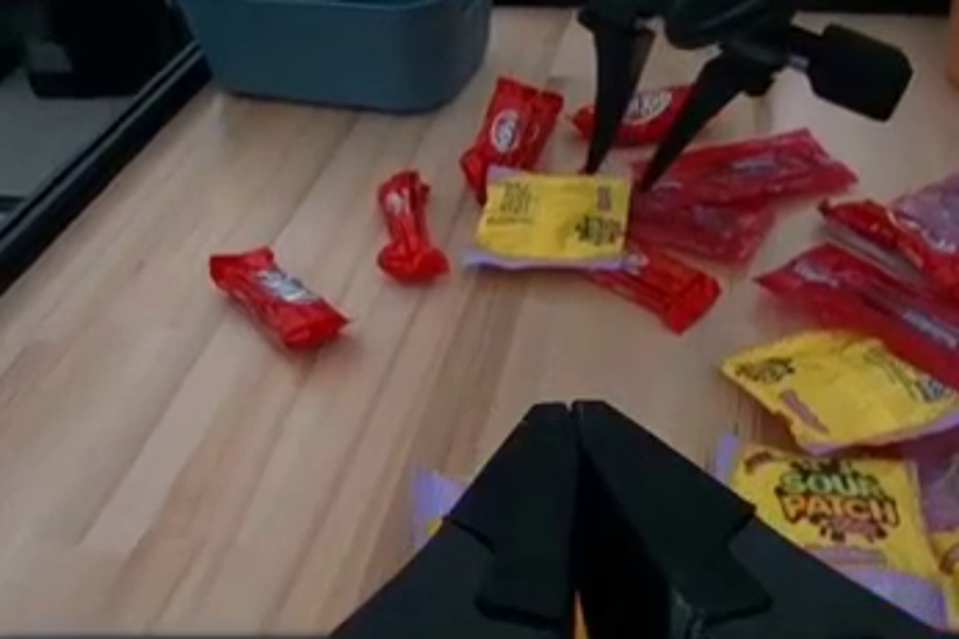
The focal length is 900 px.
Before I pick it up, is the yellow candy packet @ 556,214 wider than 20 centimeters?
no
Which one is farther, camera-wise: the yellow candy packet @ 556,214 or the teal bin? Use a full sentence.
Between the yellow candy packet @ 556,214 and the teal bin, the object deeper in the scene is the teal bin.
